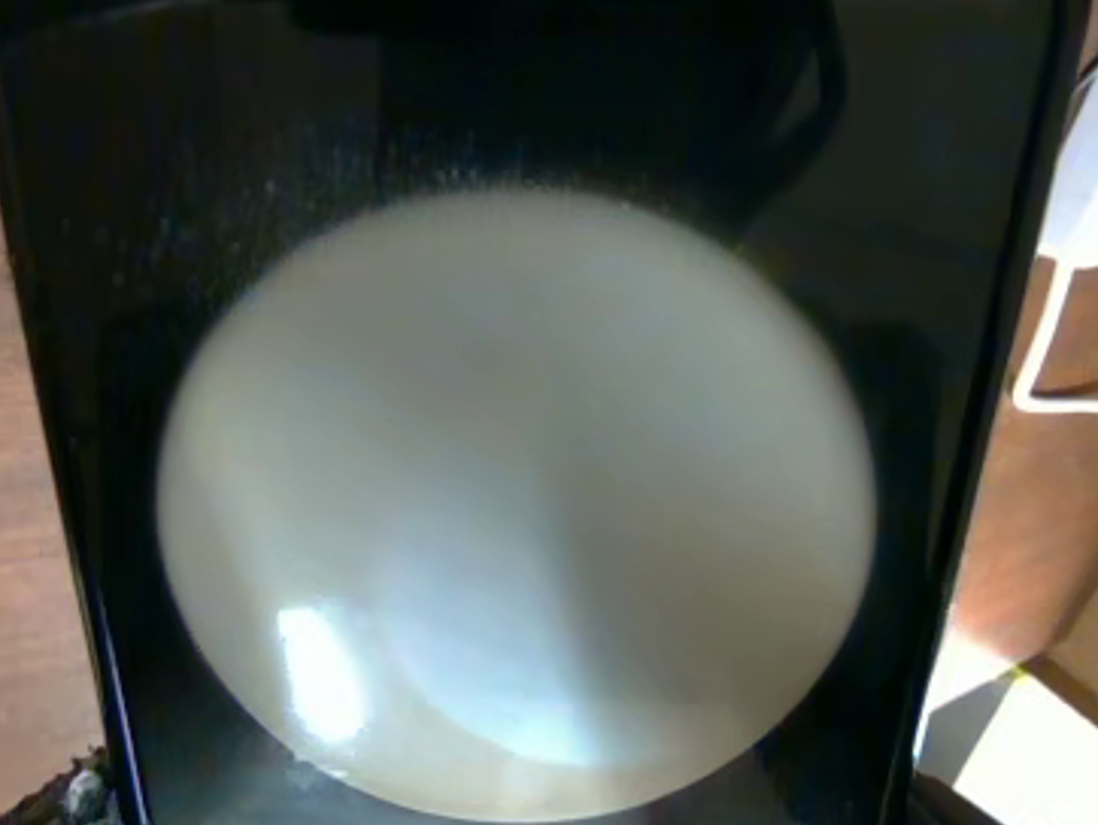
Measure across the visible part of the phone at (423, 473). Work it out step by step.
True size ≈ 6.9 cm
Opposite edges: (56, 473), (978, 473)
Size in the image = 978 − 56 = 922 px
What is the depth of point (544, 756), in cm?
8.2
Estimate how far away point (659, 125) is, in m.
0.06
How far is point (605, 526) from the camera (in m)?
0.07
